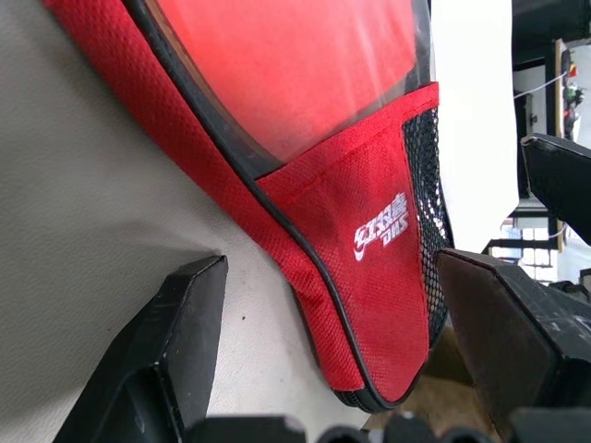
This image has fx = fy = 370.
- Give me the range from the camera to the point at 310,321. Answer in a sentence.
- Along the camera's viewing axis, the point at 310,321 is 5.1in out.
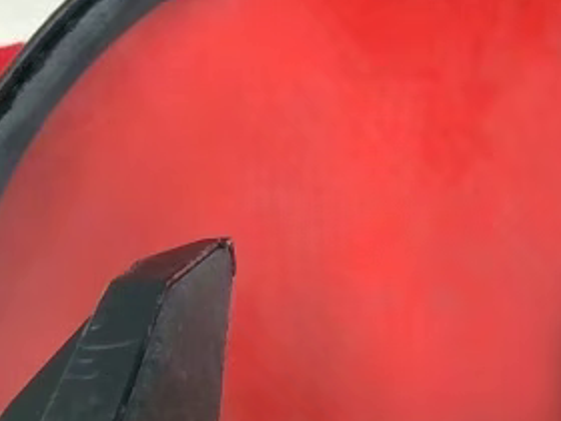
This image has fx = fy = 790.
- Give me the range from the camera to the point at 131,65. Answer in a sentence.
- Along the camera's viewing axis, the point at 131,65 is 5.4in out.
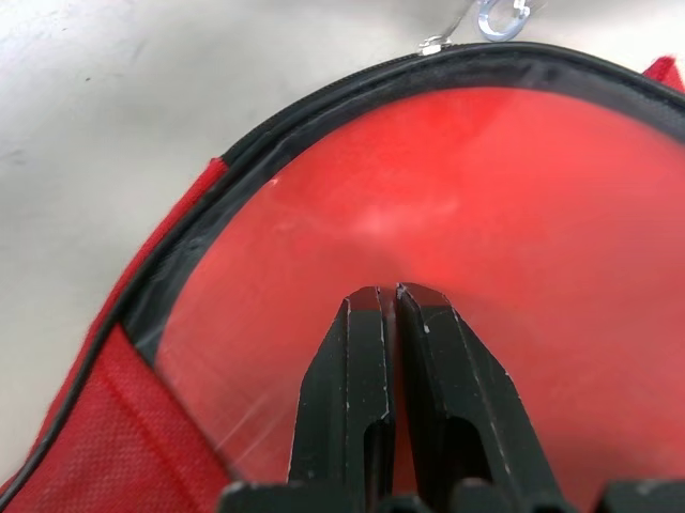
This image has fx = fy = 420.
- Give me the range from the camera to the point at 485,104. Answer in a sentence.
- Along the camera's viewing axis, the point at 485,104 is 4.6in out.
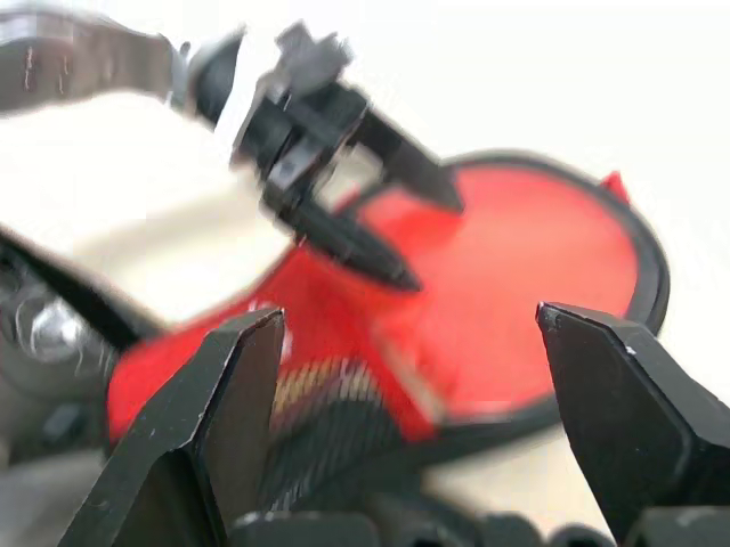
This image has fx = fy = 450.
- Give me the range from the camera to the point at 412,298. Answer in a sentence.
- Along the camera's viewing axis, the point at 412,298 is 8.4in out.
